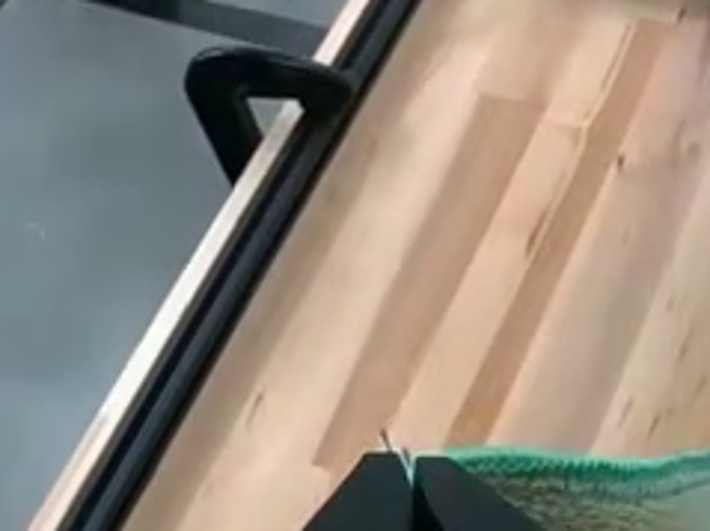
Query: What's the depth of pixel (331, 446) in this frame?
Result: ~0.44 m.
Query: Looking at this photo, is pixel (102, 90) or pixel (57, 372) farther from where the picture was taken?
Result: Pixel (102, 90).
Query: What's the distance to pixel (129, 197) from the camera position?
Result: ~1.63 m.
Query: Would you say pixel (141, 499) sits under 0.8 m away from the camera? True or false?
Result: True.
Query: Find which of pixel (221, 1) and pixel (485, 372) lies farther from the camera.
Result: Pixel (221, 1).
Query: Can you measure pixel (141, 499) to pixel (129, 197)?
Result: ~1.24 m.
